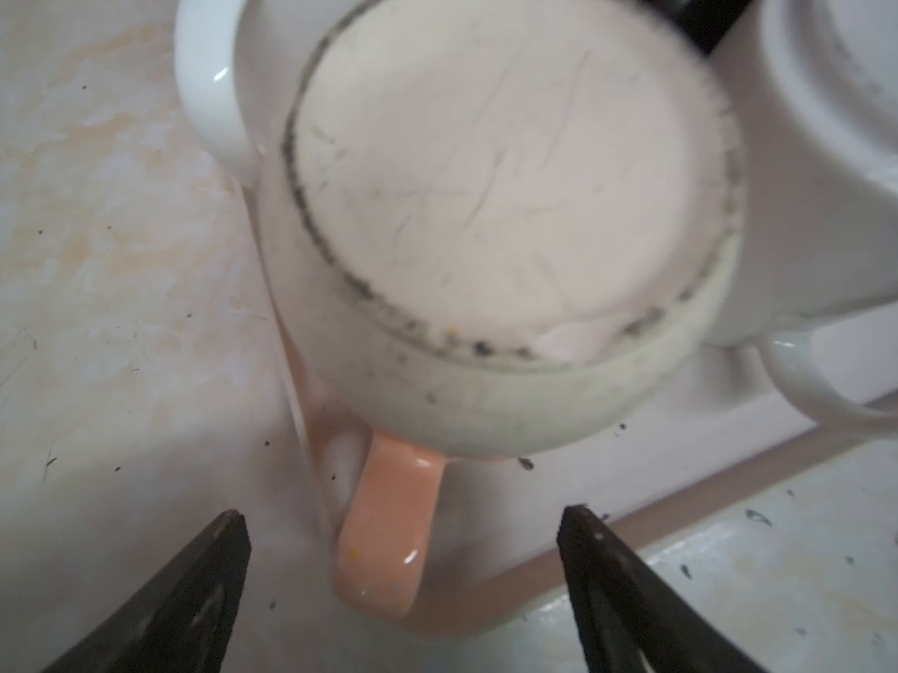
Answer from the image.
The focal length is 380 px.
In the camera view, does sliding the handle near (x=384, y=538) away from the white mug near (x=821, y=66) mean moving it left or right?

left

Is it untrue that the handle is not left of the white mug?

yes

